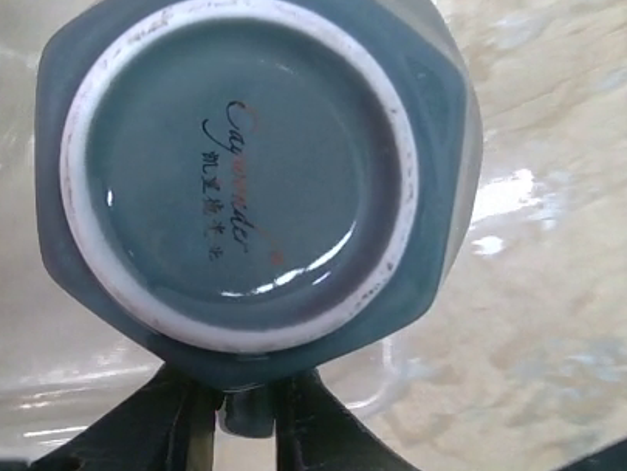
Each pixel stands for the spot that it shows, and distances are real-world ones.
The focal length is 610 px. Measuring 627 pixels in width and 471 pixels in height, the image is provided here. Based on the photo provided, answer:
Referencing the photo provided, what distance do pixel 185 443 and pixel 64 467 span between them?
18 millimetres

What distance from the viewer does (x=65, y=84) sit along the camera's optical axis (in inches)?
2.77

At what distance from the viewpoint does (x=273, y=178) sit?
0.079 metres

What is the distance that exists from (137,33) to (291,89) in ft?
0.065

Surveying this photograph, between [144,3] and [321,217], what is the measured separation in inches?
1.34

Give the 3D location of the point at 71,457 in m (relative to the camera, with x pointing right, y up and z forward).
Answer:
(-0.030, -0.027, 0.072)

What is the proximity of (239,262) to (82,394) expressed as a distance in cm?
17.8

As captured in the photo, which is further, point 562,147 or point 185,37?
point 562,147

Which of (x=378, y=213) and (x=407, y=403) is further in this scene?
(x=407, y=403)

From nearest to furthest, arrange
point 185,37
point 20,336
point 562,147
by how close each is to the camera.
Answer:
point 185,37, point 20,336, point 562,147

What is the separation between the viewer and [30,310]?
21.8cm

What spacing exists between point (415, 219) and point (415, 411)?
7.58 inches

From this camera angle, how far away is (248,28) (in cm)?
7.3

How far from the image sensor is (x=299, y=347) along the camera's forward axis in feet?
0.260

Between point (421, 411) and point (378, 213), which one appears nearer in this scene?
point (378, 213)

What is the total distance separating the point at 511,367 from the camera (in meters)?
0.257

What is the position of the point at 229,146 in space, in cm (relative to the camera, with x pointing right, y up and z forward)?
(-1.1, 1.1, 7.8)

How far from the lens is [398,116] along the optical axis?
7.6cm

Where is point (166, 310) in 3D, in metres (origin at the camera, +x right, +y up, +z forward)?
(-0.019, -0.010, 0.076)

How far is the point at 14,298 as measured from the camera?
21.7cm

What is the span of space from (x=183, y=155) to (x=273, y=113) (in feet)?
0.041

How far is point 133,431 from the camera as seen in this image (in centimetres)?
8.3

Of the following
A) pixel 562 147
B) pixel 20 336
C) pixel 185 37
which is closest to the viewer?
pixel 185 37
